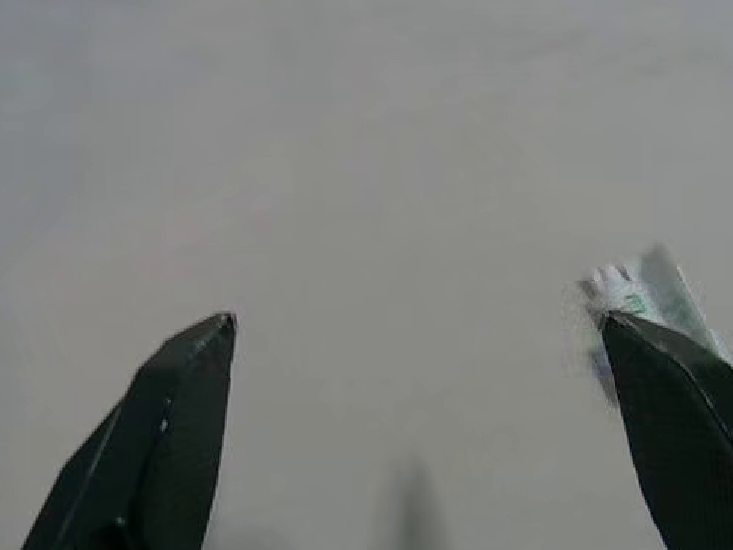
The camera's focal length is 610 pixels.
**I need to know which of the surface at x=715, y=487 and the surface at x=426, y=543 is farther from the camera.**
The surface at x=426, y=543

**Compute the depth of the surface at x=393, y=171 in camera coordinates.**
294 mm

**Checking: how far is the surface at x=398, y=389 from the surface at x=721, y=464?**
154 mm

